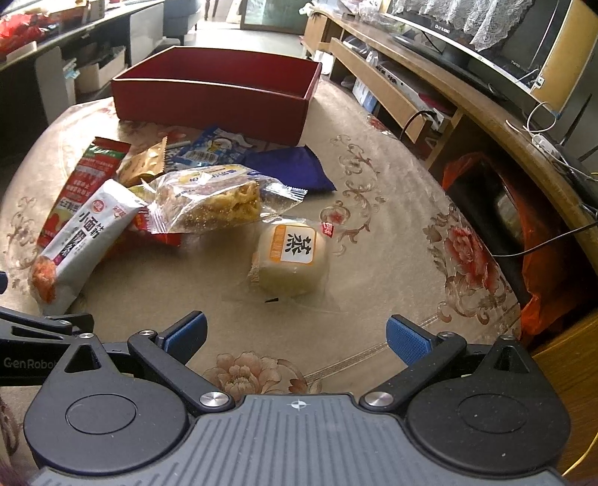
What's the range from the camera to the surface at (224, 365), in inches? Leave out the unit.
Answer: 7.3
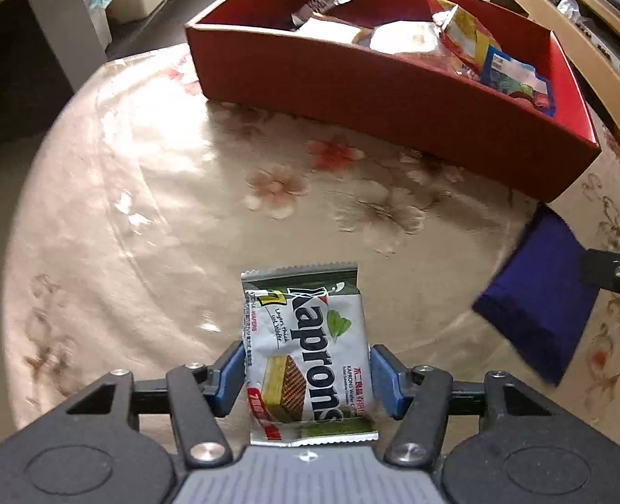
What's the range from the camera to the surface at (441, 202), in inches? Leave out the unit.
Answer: 8.2
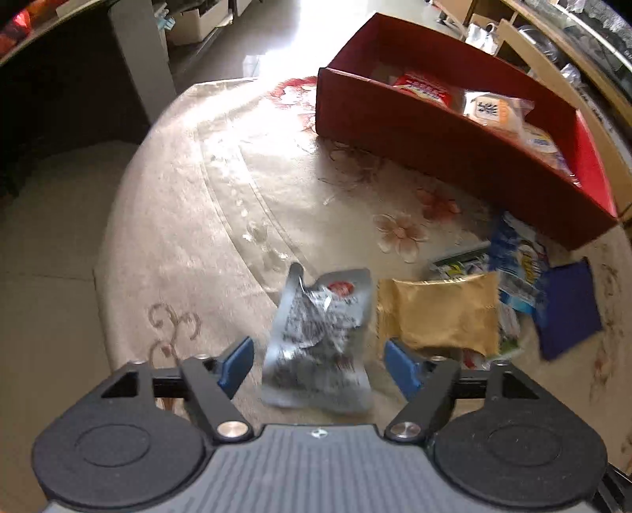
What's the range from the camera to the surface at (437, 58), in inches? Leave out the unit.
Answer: 10.1
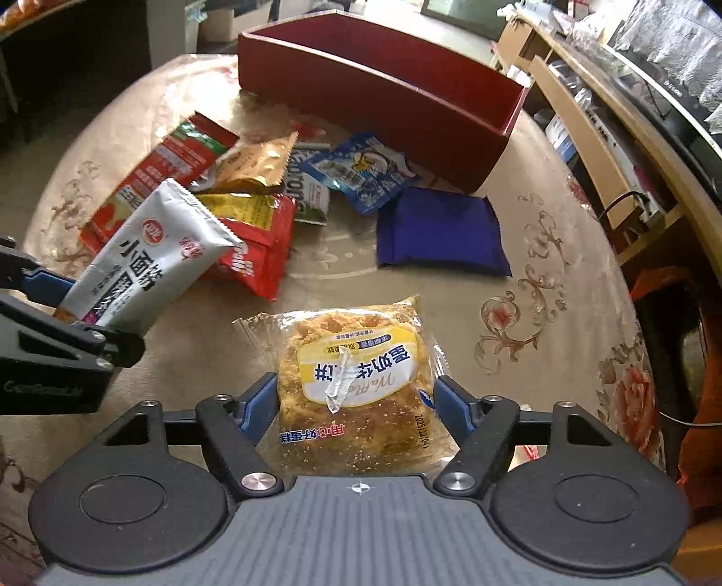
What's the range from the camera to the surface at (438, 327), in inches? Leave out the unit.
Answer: 8.5
